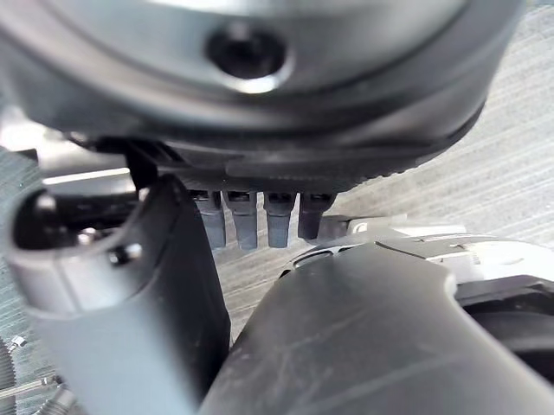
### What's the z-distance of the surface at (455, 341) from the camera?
6.7 cm.

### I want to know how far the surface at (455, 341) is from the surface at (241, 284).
74.2 cm.

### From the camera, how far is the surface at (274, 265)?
72.5 cm.

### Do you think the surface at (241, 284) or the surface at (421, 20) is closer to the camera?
The surface at (421, 20).

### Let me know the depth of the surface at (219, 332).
6.6 cm.

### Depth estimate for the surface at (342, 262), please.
9.8 cm.

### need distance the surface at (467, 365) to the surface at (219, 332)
6.1 cm.

